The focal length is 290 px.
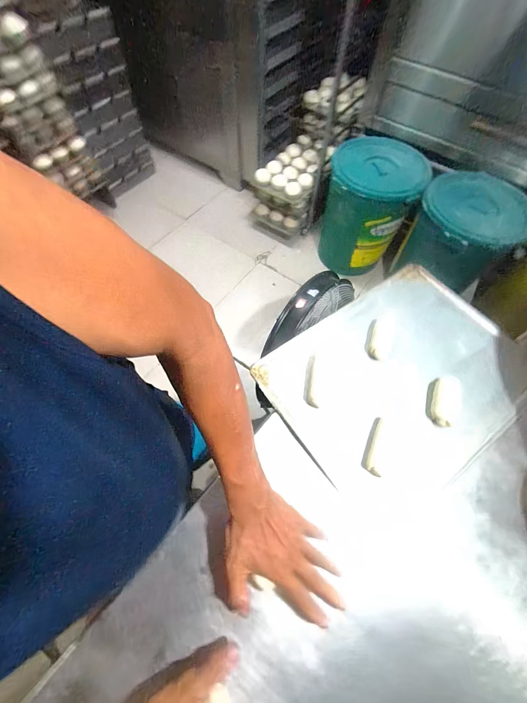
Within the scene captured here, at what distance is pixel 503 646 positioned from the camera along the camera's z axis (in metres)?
0.361

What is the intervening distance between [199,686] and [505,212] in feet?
5.052

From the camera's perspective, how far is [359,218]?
1347mm

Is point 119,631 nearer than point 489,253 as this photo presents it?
Yes

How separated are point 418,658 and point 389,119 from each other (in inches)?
69.03

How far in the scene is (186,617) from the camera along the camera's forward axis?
36.2 centimetres

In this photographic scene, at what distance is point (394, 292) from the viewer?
596 millimetres

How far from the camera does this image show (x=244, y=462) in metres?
0.331

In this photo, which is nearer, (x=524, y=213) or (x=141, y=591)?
(x=141, y=591)

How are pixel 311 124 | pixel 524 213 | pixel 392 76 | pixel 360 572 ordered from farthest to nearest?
pixel 311 124, pixel 392 76, pixel 524 213, pixel 360 572

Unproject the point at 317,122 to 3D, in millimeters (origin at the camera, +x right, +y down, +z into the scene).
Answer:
(275, -1175, 1469)

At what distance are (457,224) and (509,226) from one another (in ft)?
0.545

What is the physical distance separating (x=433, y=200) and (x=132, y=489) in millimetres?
1441

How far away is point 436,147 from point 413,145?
94 millimetres

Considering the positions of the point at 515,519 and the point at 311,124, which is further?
the point at 311,124

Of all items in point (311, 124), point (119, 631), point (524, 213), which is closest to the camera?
point (119, 631)

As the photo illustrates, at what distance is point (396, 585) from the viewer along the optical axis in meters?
0.393

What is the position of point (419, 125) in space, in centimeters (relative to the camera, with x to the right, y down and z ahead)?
(67.9, -98.0, 124.4)

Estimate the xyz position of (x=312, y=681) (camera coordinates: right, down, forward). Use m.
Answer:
(0.059, 0.395, 0.344)

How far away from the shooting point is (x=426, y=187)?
120.4cm

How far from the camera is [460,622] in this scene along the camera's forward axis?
37.3 centimetres

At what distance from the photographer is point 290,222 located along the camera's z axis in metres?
1.637

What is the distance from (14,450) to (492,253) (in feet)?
4.852
